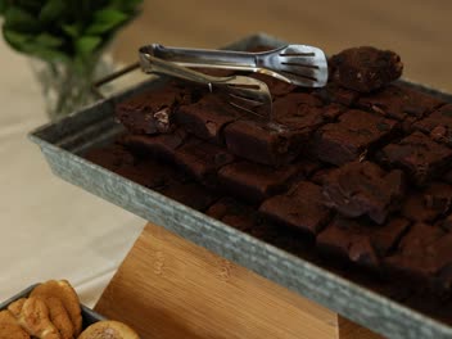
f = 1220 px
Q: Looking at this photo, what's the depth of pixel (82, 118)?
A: approx. 1.100 m
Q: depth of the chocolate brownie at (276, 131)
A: approx. 0.994 m
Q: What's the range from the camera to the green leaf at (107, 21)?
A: approx. 1.303 m
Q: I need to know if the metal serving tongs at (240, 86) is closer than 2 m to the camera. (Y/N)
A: Y
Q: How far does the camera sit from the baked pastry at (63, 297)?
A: approx. 1.028 m
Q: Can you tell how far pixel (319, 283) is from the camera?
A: approx. 0.894 m
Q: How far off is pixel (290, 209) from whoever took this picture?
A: approx. 0.955 m
